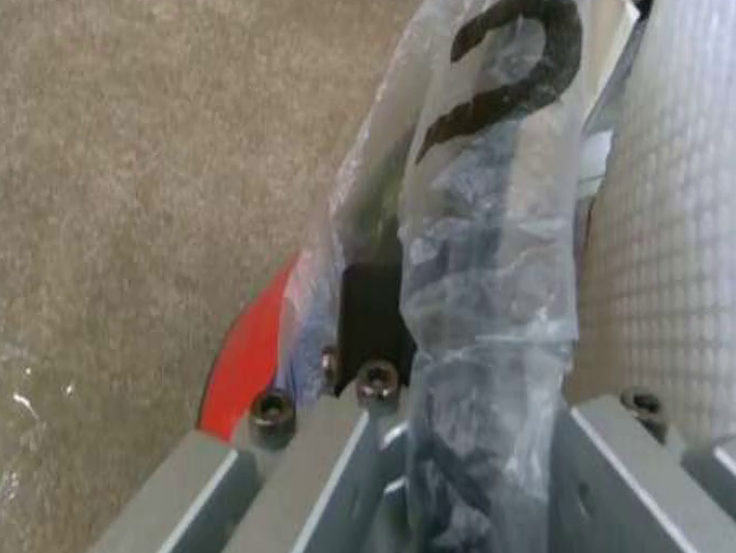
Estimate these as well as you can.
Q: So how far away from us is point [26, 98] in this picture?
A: 0.417 metres
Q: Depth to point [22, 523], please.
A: 0.331 metres
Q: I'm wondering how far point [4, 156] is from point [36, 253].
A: 0.067 metres
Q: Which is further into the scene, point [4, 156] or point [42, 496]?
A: point [4, 156]
